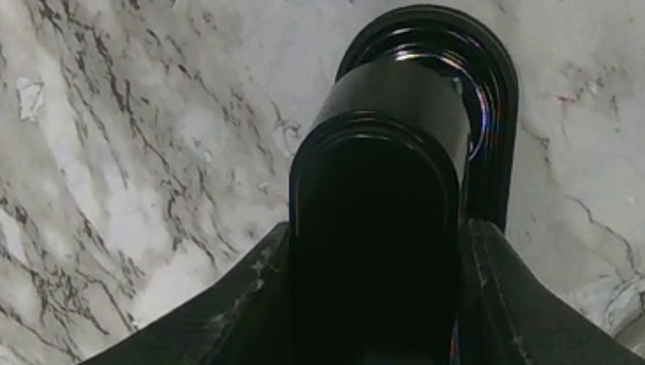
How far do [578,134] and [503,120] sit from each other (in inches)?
0.73

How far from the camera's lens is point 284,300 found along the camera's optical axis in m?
0.124

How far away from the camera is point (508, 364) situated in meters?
0.083

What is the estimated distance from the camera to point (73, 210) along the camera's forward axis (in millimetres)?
211

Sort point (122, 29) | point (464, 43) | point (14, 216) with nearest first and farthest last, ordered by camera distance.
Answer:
point (464, 43) → point (122, 29) → point (14, 216)

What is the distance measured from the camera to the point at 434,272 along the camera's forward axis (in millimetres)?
122

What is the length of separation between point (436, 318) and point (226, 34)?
0.095 meters

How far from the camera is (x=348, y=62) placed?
0.577 ft

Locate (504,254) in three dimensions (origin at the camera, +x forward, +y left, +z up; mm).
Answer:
(120, -29, -12)

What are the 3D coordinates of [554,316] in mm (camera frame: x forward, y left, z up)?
(95, -29, -17)

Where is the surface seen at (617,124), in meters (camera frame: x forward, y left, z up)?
(0.167, -0.068, 0.013)

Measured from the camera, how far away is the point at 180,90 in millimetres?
194

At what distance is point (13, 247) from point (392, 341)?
13.1cm

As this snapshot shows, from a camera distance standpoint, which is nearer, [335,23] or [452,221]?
[452,221]

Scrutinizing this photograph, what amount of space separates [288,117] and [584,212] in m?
0.075

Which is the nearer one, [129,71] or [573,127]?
[573,127]

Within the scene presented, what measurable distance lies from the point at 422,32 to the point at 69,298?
12.2 cm

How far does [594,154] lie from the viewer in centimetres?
17.1

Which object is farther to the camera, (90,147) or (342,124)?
(90,147)

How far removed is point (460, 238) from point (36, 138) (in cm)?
12.5

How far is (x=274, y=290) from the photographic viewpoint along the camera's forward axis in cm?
11.6

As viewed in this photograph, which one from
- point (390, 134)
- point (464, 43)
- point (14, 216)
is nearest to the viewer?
point (390, 134)

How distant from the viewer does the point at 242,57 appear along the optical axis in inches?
7.38
